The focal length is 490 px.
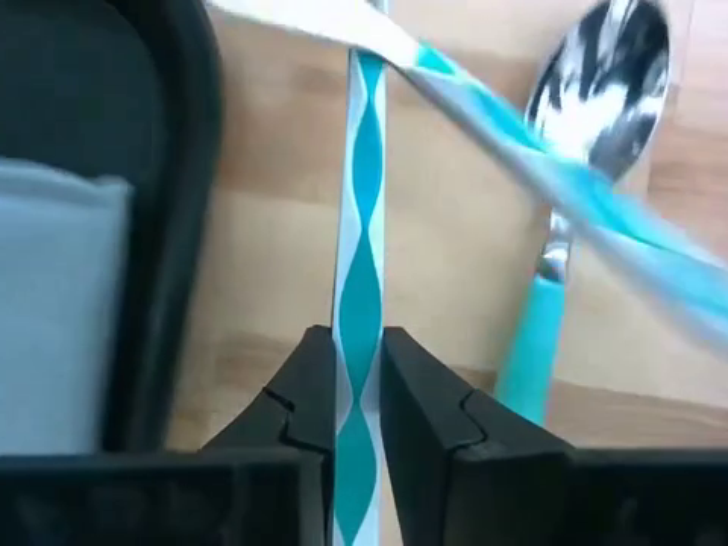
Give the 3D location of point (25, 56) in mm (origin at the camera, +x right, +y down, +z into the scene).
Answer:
(-107, -69, 147)

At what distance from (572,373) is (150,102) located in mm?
159

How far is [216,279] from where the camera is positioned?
0.509 ft

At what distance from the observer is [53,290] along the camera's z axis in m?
0.141

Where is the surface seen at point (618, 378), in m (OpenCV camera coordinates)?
(0.080, 0.034, 0.165)

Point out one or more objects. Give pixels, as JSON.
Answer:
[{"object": "teal-striped utensil handle", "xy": [360, 228]}]

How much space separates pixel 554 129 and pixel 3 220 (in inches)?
6.44

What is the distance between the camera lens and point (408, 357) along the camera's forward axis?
0.091 m

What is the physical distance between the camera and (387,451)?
9.6 cm

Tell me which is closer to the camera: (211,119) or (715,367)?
(211,119)

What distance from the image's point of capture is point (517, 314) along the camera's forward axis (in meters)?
0.162

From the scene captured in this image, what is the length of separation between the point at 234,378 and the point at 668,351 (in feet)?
0.454

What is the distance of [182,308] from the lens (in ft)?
0.453

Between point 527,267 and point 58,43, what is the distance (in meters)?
0.164

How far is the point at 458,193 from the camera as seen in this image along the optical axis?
0.523 feet

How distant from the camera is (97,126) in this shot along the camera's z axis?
0.490ft

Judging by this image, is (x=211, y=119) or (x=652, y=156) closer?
(x=211, y=119)
